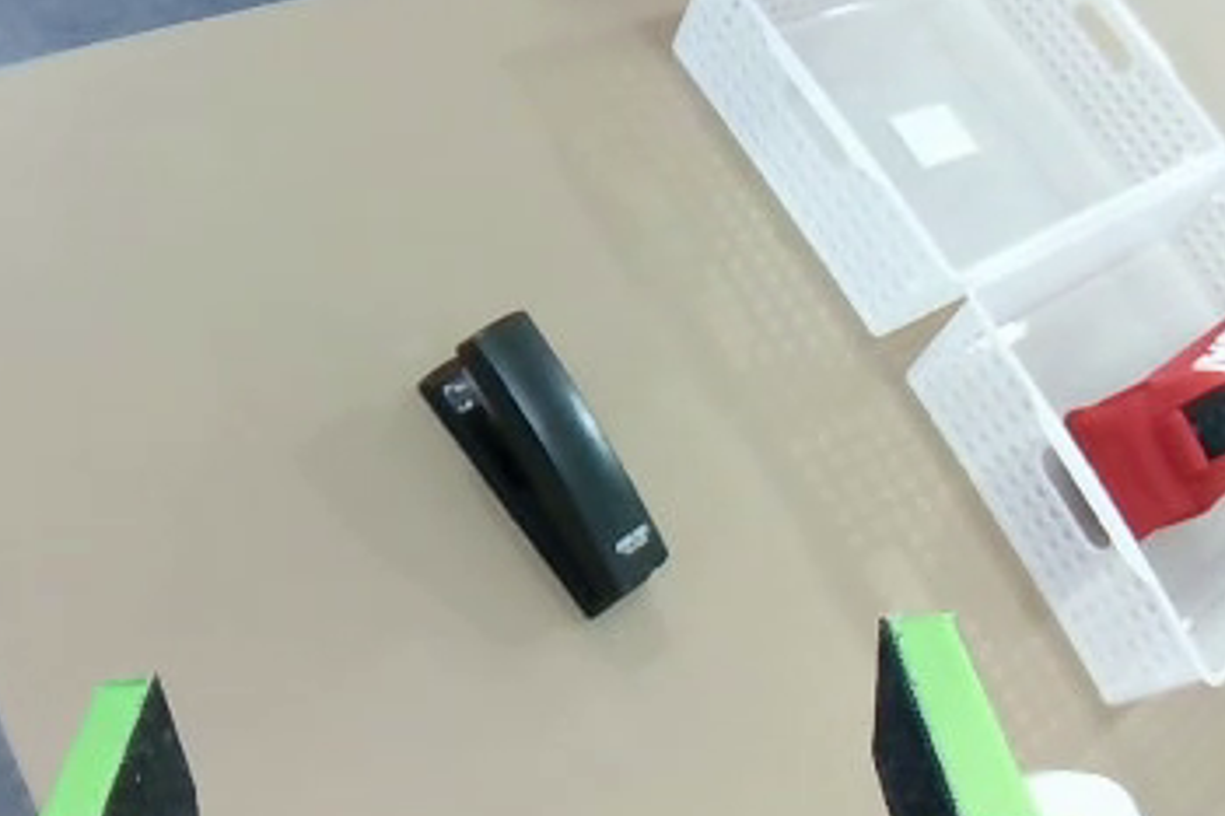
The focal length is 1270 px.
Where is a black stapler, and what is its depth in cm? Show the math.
Position in the image: (509, 404)
Endpoints: (466, 340), (636, 584)
Apparent span = √((636 - 466)² + (584 - 340)²) = 297 px
True span ≈ 11.2 cm
Distance = focal length · true span / apparent span = 1270 · 11.2 / 297 = 47.9 cm
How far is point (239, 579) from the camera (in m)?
0.462
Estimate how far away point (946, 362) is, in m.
0.555
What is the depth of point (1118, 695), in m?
0.518
